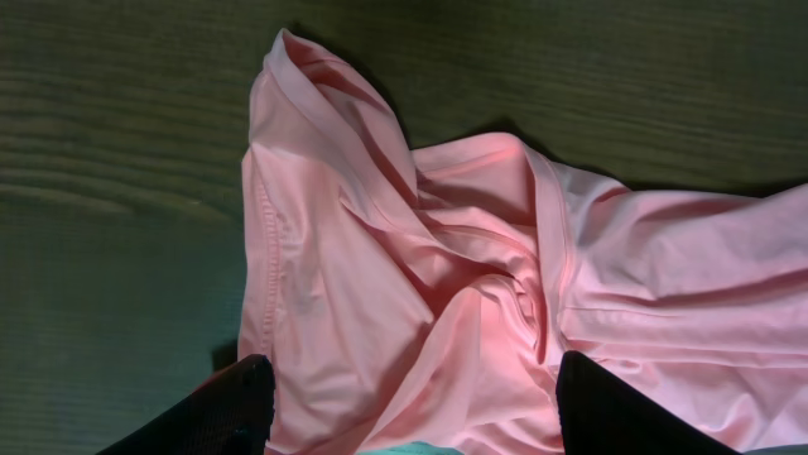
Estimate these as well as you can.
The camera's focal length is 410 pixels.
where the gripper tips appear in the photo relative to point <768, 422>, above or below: above
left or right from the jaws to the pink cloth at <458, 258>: right
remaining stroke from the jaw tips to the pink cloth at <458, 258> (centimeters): 16
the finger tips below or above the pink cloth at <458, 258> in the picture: below
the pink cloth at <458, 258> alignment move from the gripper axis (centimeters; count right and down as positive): (3, 6)
